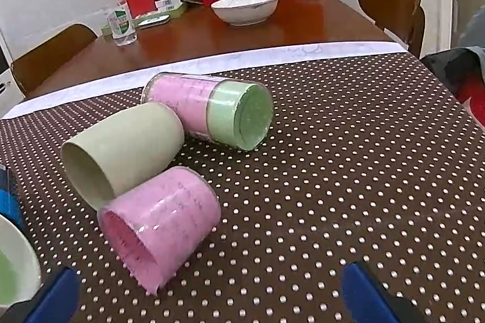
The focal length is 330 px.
Do you know how wide the pink cup at (155,226) is?
(A) 1.6 inches (B) 2.3 inches
(B)
Which of the pink cup at (155,226) or the white bowl is the shorter distance from the camera?
(A) the pink cup (B) the white bowl
(A)
Where along the depth axis is the green cup at (240,111), counting from the camera?
(A) 20.1 inches (B) 11.3 inches
(B)
